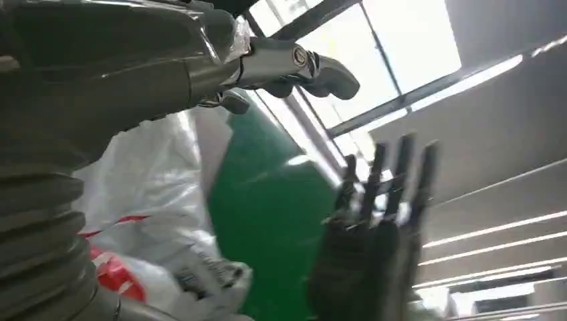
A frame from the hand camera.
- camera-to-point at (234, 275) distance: 32 cm
